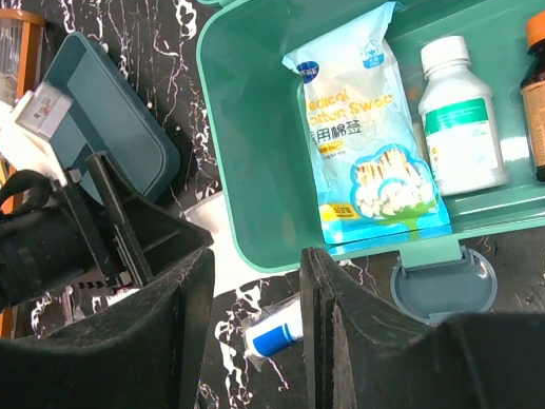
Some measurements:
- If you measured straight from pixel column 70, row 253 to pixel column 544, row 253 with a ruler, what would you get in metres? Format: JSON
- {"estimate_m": 0.319}
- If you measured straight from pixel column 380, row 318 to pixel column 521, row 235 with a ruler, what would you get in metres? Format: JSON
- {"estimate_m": 0.247}
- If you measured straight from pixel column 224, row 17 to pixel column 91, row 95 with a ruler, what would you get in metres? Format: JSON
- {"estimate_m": 0.307}
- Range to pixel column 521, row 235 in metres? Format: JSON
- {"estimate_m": 0.277}
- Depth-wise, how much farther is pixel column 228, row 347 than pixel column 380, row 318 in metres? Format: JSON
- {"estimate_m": 0.323}
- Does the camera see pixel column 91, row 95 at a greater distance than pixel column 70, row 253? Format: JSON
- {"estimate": true}
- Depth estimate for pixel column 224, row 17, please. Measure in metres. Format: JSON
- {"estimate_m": 0.246}
